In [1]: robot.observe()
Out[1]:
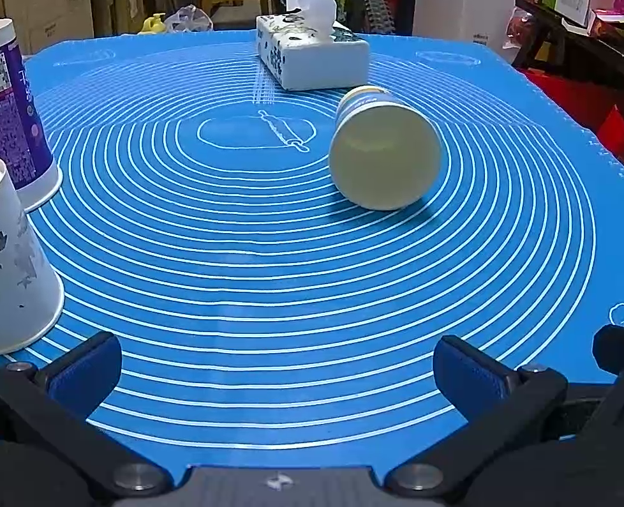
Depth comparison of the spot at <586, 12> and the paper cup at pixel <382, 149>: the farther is the spot at <586, 12>.
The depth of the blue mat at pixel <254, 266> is 0.25 meters.
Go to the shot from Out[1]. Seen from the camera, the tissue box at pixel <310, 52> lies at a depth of 0.42 meters.
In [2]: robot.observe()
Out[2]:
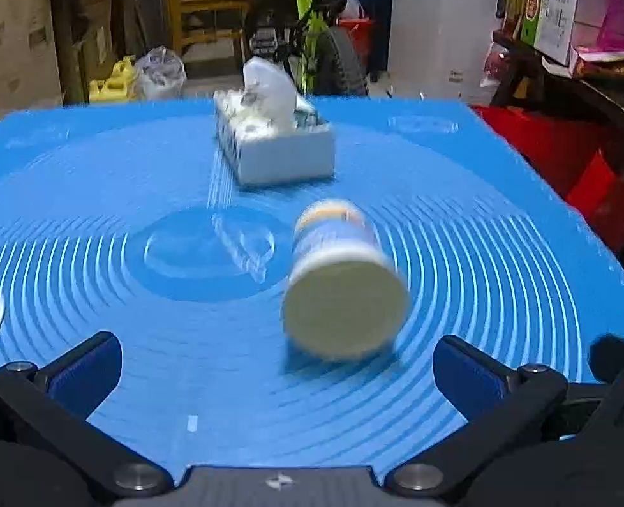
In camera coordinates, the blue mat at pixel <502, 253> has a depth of 0.36 meters.
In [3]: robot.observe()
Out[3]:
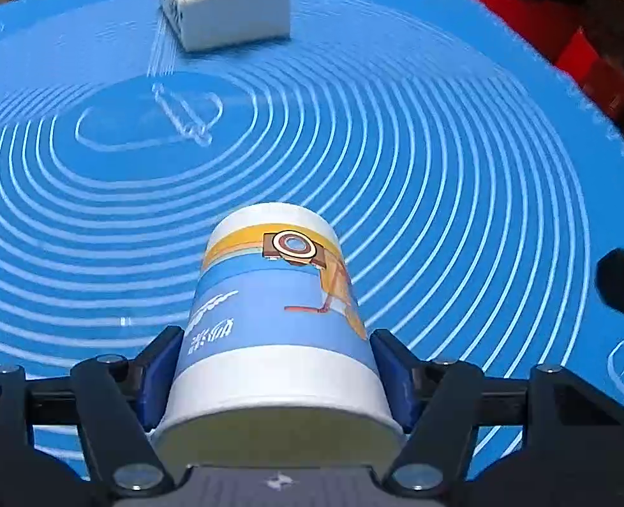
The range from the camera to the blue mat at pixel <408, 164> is 0.26 meters.
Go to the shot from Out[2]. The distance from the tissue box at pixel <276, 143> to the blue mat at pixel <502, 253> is 0.21 meters.
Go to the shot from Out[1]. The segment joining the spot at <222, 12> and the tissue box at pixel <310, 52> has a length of 2.17 meters.
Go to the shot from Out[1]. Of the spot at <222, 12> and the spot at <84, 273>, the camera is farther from the spot at <222, 12>.
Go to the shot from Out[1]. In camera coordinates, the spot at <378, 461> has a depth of 0.17 meters.
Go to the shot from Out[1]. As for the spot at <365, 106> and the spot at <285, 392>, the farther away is the spot at <365, 106>.
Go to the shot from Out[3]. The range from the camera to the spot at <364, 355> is 0.11 meters.
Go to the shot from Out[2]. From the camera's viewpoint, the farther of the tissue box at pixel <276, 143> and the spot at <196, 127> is the spot at <196, 127>.
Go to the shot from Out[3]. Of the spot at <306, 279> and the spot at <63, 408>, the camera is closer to the spot at <63, 408>.
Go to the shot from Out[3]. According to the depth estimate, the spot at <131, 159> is 0.25 meters from the camera.
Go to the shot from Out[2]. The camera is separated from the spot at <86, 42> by 1.33 meters.
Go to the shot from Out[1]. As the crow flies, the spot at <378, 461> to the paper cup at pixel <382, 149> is 0.17 meters.
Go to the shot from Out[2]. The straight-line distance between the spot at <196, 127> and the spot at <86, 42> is 1.14 meters.
